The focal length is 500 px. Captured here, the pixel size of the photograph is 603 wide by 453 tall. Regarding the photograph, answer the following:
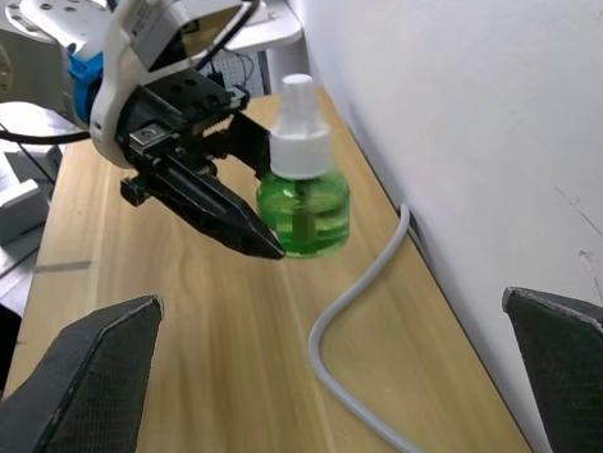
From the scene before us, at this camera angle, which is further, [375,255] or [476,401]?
[375,255]

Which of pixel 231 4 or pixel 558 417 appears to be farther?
pixel 231 4

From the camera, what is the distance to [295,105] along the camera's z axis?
21.1 centimetres

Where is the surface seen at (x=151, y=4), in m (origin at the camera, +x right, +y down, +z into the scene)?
(-0.060, -0.088, 0.202)

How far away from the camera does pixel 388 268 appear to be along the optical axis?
360 millimetres

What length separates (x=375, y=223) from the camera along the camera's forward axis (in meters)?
0.40

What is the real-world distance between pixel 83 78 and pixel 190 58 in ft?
0.18

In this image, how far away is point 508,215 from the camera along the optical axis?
0.833 ft

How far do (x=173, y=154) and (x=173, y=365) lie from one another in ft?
0.46

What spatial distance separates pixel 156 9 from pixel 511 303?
17.5 cm

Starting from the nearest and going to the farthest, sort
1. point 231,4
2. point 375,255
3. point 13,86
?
point 231,4 → point 13,86 → point 375,255

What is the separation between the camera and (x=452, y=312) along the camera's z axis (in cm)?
32.9

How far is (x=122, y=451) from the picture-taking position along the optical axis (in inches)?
3.05

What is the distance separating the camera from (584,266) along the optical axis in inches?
7.91

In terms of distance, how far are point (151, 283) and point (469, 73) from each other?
25.1cm

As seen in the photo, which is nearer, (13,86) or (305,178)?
(305,178)

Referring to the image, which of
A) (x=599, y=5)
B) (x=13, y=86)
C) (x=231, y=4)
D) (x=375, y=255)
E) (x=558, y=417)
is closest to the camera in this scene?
(x=558, y=417)

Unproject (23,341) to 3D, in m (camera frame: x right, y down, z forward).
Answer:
(-0.189, 0.078, 0.330)

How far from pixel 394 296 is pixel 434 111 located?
4.85 inches

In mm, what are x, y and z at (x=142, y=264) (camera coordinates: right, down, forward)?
(-121, 29, 378)

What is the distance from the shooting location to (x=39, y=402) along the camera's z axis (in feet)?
0.20

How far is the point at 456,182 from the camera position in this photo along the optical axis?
1.020 ft

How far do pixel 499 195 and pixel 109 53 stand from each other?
203 millimetres
